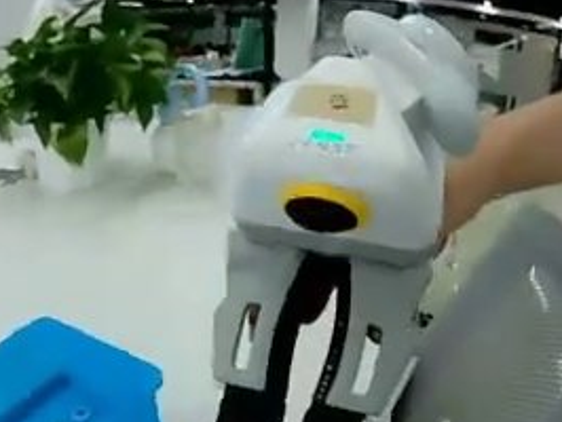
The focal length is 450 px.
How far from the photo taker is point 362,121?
0.123 m

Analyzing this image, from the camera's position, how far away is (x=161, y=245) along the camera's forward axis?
1.777 ft

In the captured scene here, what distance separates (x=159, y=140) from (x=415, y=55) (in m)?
0.700

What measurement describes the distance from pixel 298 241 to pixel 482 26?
17.167ft

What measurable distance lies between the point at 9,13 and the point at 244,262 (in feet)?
9.824

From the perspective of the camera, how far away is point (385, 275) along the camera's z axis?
0.166 m

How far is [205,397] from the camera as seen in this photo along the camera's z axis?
30.5 cm

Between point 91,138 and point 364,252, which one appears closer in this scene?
point 364,252

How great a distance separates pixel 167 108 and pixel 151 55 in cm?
10.6

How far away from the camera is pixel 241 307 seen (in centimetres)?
17.4

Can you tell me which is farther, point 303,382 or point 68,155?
point 68,155

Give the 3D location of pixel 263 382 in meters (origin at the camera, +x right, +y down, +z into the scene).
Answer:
(-0.006, 0.066, 0.161)

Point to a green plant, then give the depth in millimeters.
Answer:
[72, 81], 589 millimeters

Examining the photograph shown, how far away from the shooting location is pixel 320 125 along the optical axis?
0.123 metres

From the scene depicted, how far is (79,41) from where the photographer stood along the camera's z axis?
0.621m

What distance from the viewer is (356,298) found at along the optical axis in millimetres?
166

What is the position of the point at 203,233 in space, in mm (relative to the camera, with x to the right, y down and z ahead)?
(-102, 29, 585)

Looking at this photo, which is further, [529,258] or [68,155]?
[68,155]
